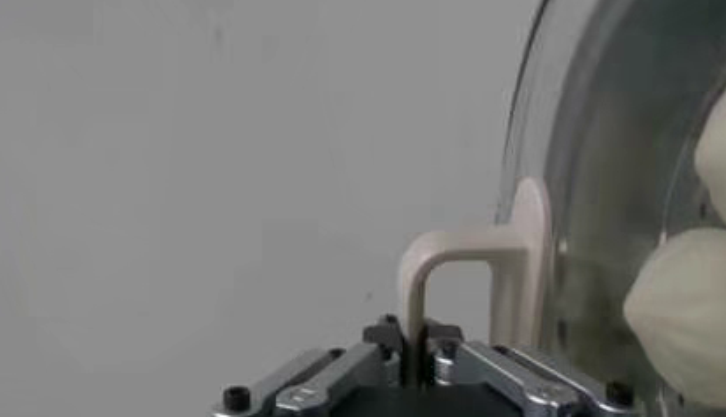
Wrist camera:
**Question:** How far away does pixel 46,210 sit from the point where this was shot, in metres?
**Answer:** 0.532 m

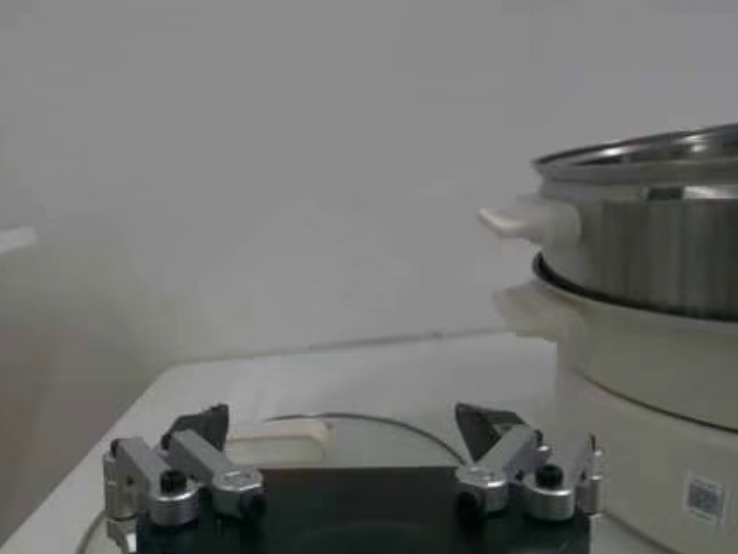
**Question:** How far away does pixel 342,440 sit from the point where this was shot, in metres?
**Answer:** 0.492 m

